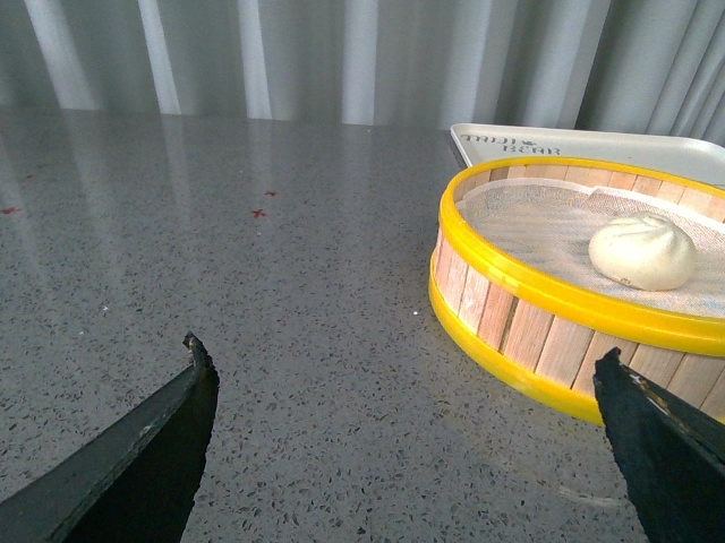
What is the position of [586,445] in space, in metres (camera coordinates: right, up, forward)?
(0.106, -0.079, 0.212)

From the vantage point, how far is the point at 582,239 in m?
0.332

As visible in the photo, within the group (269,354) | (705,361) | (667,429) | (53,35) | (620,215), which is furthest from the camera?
(53,35)

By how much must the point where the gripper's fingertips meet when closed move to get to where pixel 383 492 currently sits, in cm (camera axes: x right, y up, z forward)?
(0.0, -6.7, 8.4)

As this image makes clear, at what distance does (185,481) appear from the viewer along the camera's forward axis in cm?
8.5

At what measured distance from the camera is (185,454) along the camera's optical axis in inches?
3.29

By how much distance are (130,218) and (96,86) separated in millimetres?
448

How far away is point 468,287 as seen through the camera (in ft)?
0.804

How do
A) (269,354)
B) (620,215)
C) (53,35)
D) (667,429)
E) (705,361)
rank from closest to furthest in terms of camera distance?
(667,429) < (705,361) < (269,354) < (620,215) < (53,35)

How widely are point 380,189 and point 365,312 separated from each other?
21.6 cm

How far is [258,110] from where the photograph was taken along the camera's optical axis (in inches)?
27.66

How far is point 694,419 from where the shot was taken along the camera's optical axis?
0.254 ft

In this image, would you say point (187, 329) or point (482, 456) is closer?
point (482, 456)

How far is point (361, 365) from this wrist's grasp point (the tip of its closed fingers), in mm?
150

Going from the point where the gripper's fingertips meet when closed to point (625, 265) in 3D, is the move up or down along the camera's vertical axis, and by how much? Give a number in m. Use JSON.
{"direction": "up", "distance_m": 0.029}

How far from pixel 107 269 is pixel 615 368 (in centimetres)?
32.8

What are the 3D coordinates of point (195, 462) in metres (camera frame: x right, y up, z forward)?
(-0.033, -0.036, 0.088)

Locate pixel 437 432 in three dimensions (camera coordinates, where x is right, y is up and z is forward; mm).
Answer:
(36, -73, 213)

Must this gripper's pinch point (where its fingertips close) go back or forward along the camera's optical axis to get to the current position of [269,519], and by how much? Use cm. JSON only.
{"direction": "forward", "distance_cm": 7.2}

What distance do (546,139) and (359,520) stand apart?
0.654 metres

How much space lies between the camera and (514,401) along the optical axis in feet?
0.763

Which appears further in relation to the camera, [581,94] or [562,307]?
[581,94]

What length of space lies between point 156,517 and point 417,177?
474 millimetres

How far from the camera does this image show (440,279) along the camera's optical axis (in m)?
0.278

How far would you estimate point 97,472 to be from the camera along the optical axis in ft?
0.213

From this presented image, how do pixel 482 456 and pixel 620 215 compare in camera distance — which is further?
pixel 620 215

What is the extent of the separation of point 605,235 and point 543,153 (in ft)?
1.286
